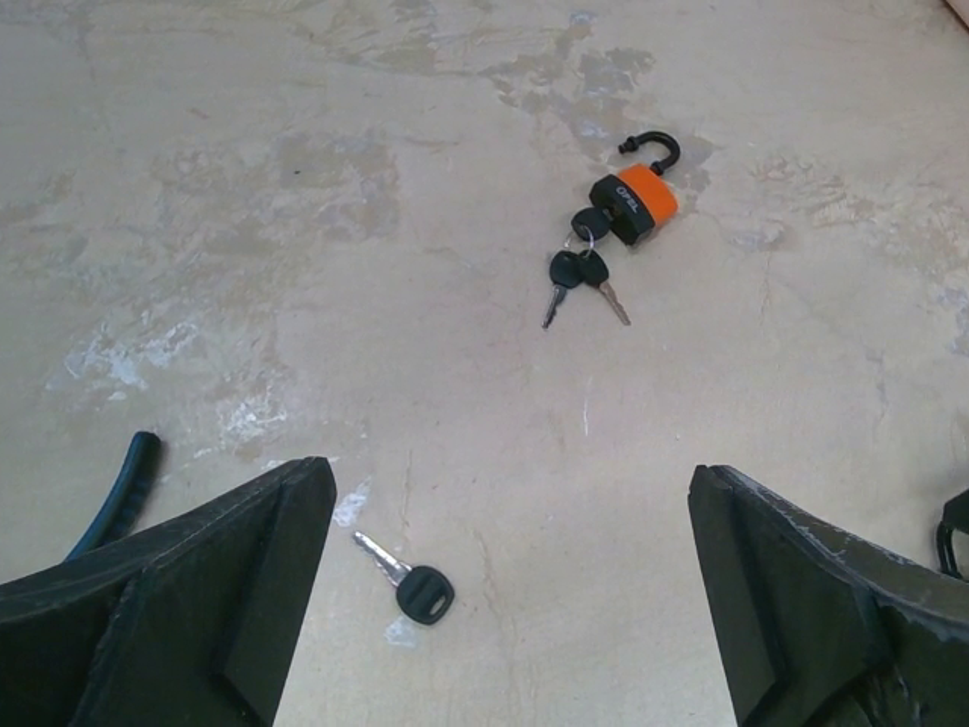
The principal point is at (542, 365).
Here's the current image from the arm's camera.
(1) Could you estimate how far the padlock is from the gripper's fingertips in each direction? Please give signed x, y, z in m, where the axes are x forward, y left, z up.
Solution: (0.269, -0.063, 0.135)
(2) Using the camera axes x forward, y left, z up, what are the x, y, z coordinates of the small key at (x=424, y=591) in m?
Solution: (0.340, 0.062, -0.117)
